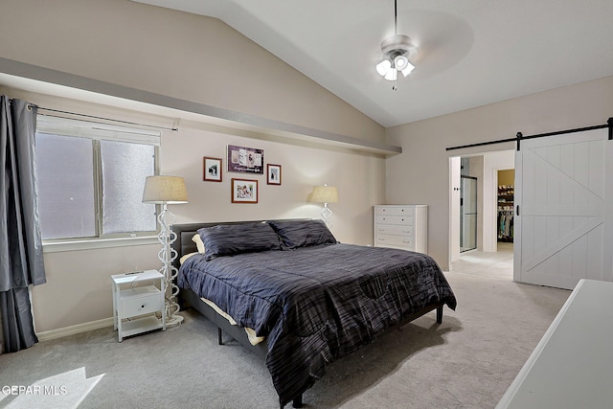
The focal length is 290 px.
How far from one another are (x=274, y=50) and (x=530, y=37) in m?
2.99

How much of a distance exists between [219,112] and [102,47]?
1191 millimetres

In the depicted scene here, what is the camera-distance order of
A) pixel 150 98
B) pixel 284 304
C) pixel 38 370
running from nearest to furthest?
pixel 284 304
pixel 38 370
pixel 150 98

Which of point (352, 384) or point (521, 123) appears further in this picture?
point (521, 123)

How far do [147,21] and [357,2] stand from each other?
2196 mm

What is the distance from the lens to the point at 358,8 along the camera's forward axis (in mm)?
3062

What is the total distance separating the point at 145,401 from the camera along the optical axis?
1.79 metres

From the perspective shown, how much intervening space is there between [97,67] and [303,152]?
2677mm

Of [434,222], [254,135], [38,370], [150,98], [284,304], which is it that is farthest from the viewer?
[434,222]

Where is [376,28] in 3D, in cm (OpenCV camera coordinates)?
(79, -198, 330)

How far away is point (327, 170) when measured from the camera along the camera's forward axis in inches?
193

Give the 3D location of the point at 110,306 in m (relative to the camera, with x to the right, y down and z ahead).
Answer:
(-1.98, 1.03, 2.97)

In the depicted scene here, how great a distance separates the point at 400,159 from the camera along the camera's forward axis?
564 cm

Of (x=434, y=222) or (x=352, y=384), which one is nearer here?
(x=352, y=384)

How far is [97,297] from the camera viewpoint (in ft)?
9.53

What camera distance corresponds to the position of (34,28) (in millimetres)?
2488

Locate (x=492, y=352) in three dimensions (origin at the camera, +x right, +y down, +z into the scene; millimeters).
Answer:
(1469, 1163, 2318)

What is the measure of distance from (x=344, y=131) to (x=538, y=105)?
2735mm

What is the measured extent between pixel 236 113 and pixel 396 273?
2531 mm

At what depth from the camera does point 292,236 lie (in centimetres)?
363

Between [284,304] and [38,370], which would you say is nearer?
[284,304]

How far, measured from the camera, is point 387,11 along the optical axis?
10.0 ft

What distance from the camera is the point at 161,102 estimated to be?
2.91 meters
